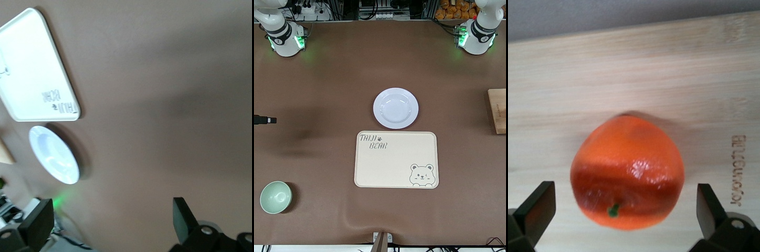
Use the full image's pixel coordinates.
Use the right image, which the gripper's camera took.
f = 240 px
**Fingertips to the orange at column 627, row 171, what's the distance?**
I'd put it at 37 mm.

